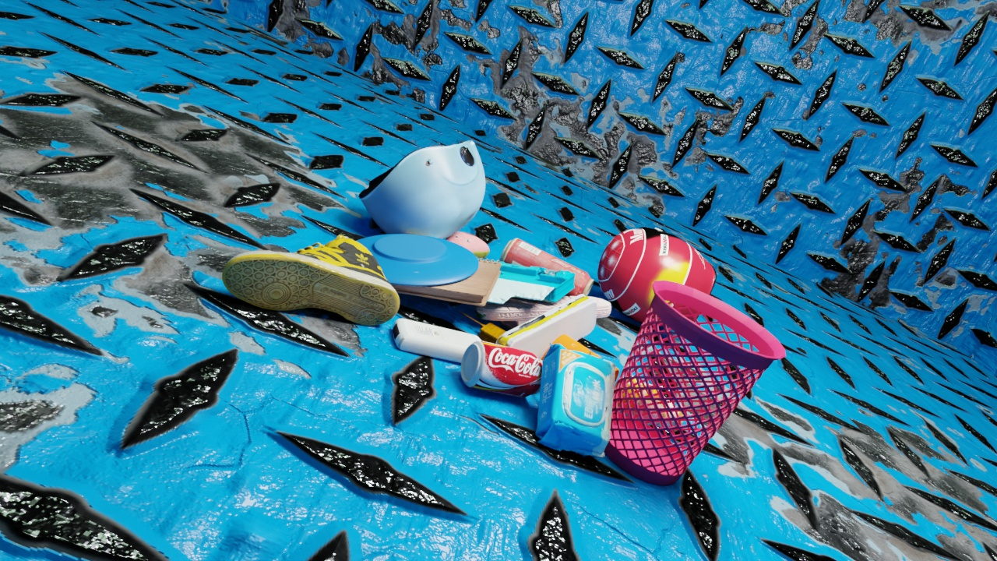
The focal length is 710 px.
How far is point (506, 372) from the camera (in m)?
0.941
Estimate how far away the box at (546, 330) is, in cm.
108.4
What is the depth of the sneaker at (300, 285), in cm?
97.5
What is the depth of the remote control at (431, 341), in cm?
101.4
